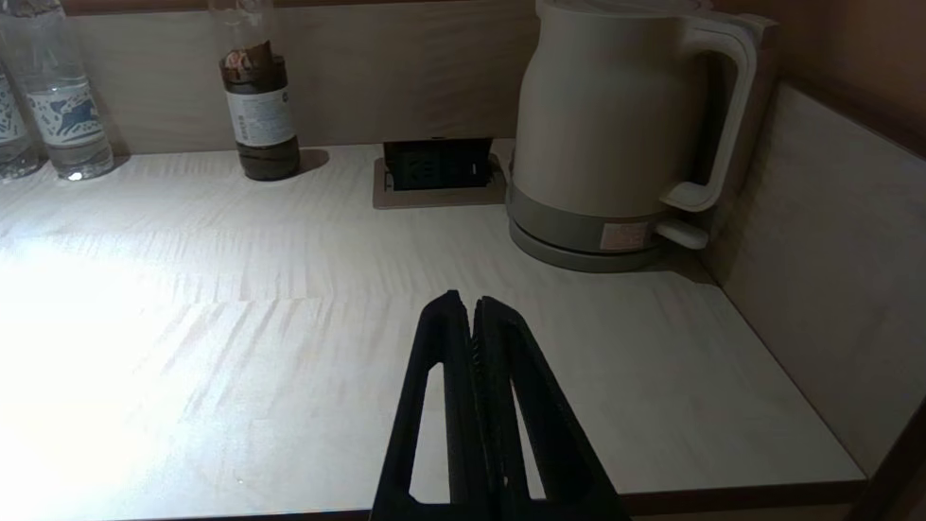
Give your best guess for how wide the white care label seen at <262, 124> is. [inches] 2.3 inches
